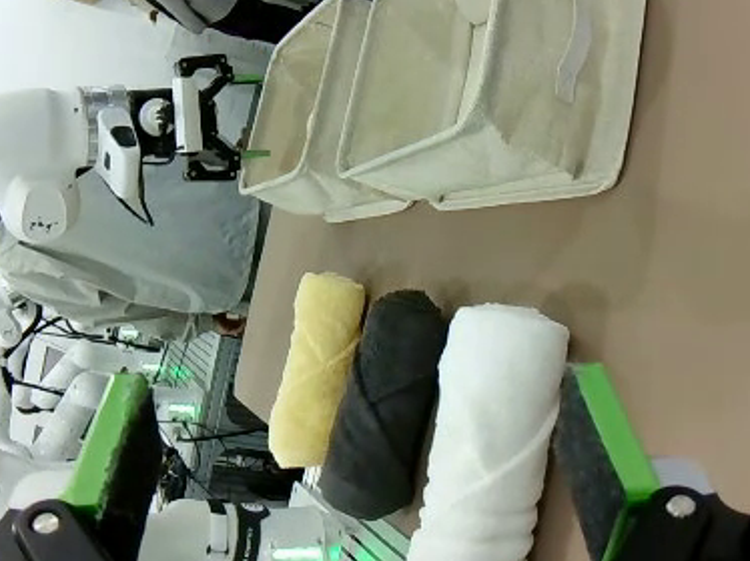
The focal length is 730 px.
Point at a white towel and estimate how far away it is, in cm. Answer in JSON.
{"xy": [502, 363], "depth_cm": 46.7}
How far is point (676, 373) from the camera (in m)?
0.408
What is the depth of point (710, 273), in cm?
40.7
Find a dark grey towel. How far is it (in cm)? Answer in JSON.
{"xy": [382, 421], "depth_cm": 61.6}
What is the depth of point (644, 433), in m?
0.415
